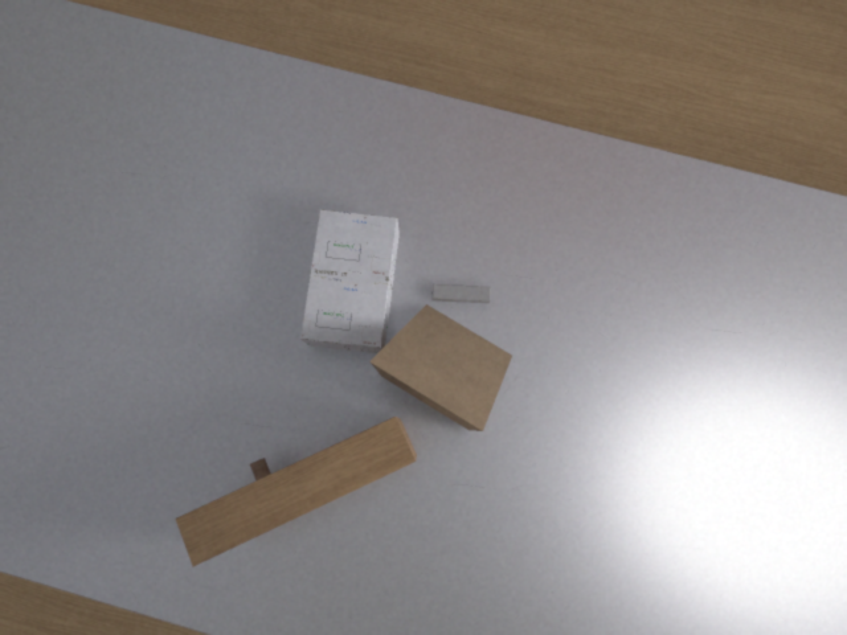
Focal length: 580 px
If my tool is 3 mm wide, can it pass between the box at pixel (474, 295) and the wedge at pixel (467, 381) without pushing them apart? yes
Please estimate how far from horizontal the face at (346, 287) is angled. 0 deg
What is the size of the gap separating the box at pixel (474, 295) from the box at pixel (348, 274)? 42 mm
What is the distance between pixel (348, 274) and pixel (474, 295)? 131 mm
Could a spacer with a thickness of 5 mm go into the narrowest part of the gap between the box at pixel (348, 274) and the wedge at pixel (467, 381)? yes
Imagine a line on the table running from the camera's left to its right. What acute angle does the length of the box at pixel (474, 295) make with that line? 3 deg
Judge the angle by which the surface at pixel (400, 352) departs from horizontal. 57 deg
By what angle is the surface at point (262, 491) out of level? 0 deg
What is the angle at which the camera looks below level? 79 deg
